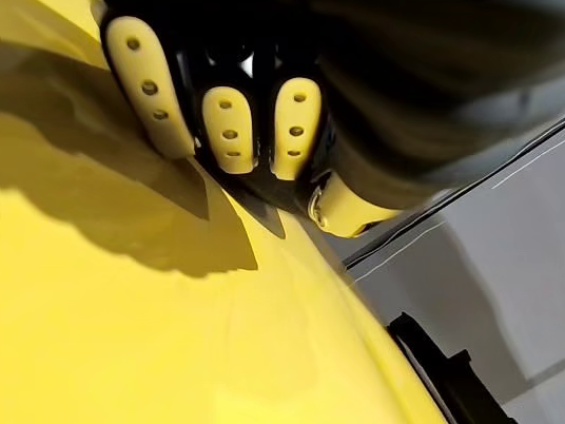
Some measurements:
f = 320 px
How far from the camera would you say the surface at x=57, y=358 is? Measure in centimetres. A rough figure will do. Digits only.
4

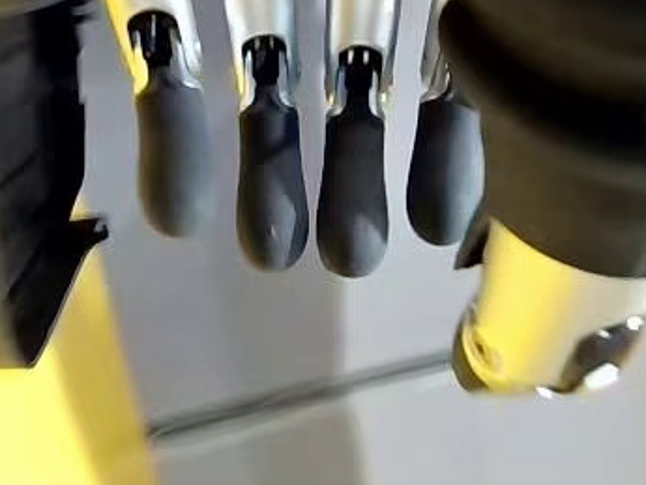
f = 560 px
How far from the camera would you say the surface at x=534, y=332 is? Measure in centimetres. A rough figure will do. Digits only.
14

